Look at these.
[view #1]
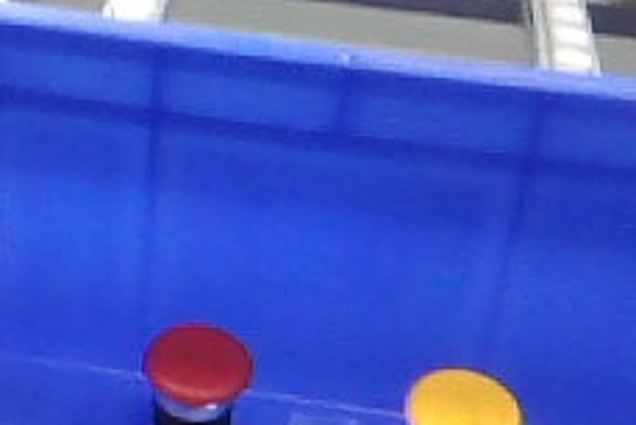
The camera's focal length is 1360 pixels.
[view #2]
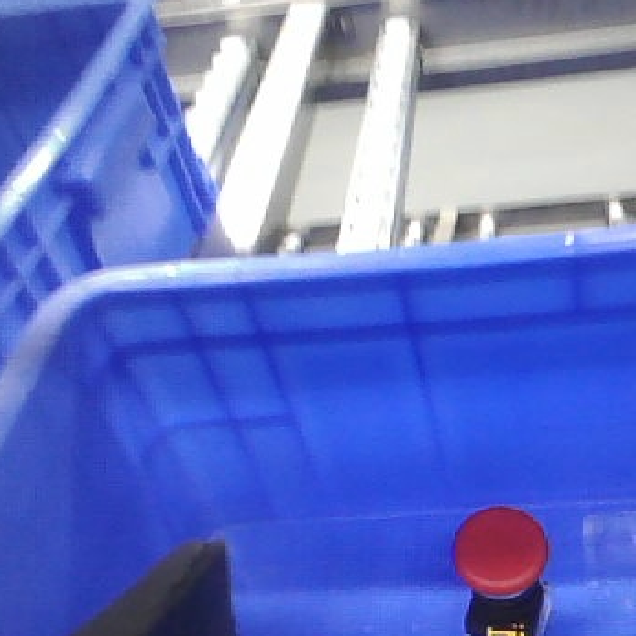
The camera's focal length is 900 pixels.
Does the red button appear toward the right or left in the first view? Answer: Left
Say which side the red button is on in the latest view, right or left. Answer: Right
